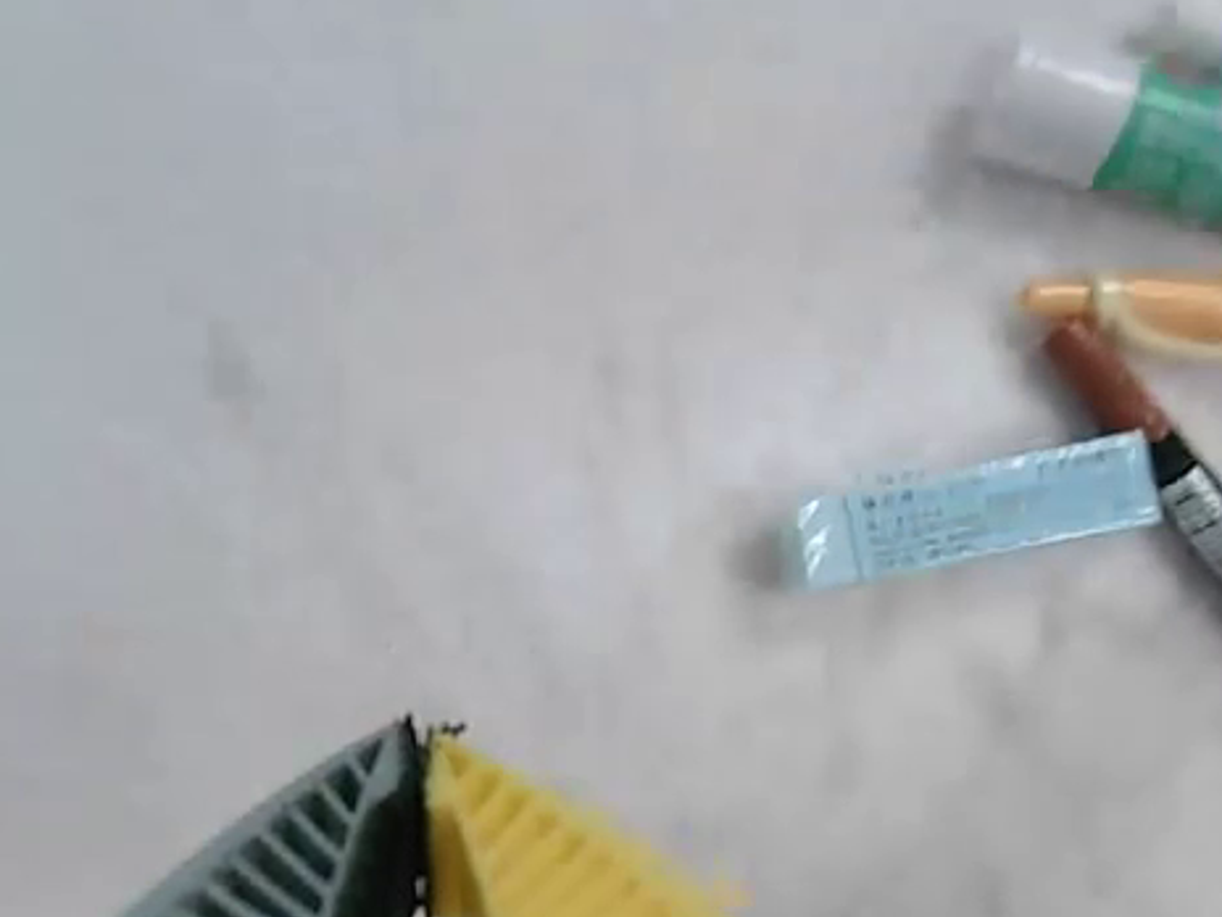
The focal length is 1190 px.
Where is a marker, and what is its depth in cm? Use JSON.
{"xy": [1183, 317], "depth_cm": 20.8}
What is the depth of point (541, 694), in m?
0.21
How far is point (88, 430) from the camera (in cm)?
21.6
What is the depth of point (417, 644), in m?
0.21
